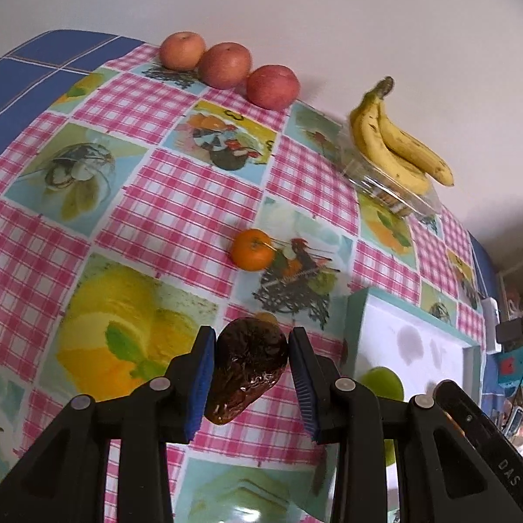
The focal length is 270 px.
Scanning this photo from bottom to top, which do you reach first, the dark brown wrinkled fruit at [252, 346] or the tangerine at [252, 252]?

The dark brown wrinkled fruit

If the camera were focused on the tangerine at [252, 252], would switching to the dark brown wrinkled fruit at [252, 346] mean focusing nearer?

Yes

In the OpenGL convention, where the camera looks down the negative z axis, which object has the more negative z value, the dark brown wrinkled fruit at [252, 346] or the tangerine at [252, 252]?

The tangerine

